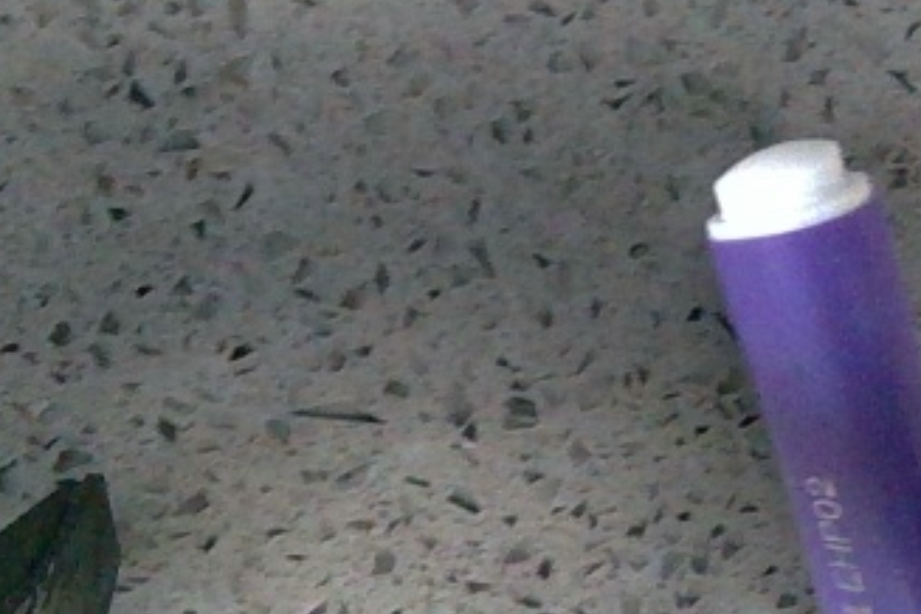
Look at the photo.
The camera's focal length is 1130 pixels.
Relative to the jaws, the side-to-side position of the purple pen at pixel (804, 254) is 2.1 cm to the right.
The fingertips would draw level with the purple pen after a forward move of 0.8 cm.
In the camera picture, the jaws need to travel toward the purple pen by going up.
